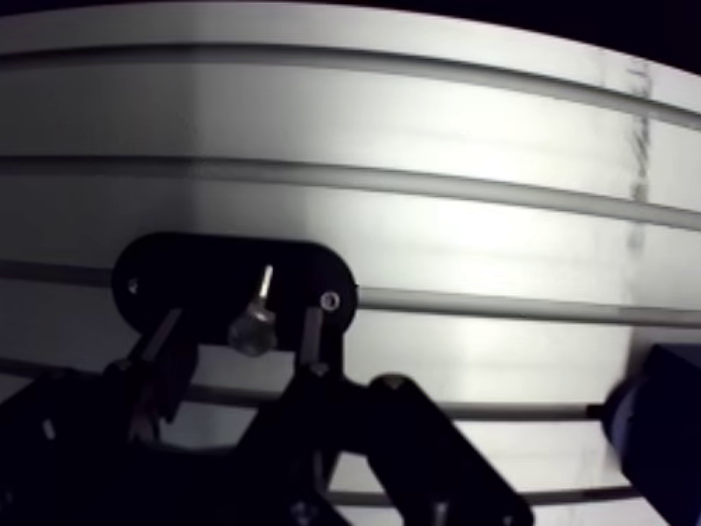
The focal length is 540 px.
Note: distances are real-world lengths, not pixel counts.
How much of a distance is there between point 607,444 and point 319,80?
0.224 meters

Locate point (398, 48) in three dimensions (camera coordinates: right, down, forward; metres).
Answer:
(0.020, -0.090, 0.211)

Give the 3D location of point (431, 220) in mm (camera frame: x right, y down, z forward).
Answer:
(34, -18, 222)

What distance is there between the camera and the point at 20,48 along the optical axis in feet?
0.666

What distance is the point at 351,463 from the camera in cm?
23.8

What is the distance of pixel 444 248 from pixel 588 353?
0.088 metres

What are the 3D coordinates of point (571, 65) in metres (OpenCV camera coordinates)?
(0.099, -0.089, 0.214)

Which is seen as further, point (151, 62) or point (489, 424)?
point (489, 424)

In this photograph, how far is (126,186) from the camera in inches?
8.48

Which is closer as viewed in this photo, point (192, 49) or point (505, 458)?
point (192, 49)

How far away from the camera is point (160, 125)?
212 millimetres

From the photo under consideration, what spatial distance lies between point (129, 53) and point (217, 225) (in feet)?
0.294

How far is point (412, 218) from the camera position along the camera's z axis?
22.2cm

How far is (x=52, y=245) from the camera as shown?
217 mm

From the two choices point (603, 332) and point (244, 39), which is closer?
point (244, 39)

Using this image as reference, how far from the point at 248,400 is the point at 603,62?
225 mm

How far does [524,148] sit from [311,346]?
0.131 m

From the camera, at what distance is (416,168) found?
21.8 cm

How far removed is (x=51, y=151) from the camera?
211 mm

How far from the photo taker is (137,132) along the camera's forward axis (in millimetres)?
212

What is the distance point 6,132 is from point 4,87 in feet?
0.073
